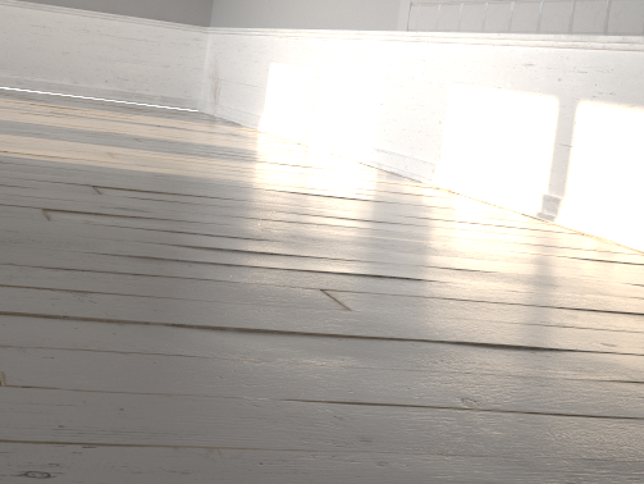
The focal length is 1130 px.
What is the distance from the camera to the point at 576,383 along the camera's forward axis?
160 cm

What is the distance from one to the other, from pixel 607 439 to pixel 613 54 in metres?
2.31

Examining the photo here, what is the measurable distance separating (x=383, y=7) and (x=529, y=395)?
3.80 metres

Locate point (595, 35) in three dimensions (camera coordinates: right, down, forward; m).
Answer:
(0.84, -0.64, 3.52)

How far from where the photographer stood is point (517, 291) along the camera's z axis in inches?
89.2

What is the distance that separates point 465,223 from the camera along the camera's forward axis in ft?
10.8

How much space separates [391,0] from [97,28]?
10.6ft

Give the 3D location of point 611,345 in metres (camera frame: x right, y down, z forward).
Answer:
(0.46, 0.16, 1.89)

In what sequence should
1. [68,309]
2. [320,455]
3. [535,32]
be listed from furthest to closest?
[535,32]
[68,309]
[320,455]

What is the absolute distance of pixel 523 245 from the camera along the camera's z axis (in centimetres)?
300

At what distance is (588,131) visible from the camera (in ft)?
11.7

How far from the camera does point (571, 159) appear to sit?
3.64 meters

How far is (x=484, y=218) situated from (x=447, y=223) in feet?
1.02

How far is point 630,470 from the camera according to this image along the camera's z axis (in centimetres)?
125

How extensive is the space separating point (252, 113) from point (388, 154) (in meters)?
2.06

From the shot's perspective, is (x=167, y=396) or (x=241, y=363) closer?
(x=167, y=396)

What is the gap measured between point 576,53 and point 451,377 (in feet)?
7.68

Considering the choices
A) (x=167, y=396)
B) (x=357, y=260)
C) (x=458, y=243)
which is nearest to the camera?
(x=167, y=396)

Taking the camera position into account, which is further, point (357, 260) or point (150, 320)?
point (357, 260)

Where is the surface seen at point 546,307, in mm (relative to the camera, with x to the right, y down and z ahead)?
(403, 114, 2137)

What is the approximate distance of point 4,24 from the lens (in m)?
7.41

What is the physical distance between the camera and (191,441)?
3.68ft

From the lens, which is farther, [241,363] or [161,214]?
[161,214]
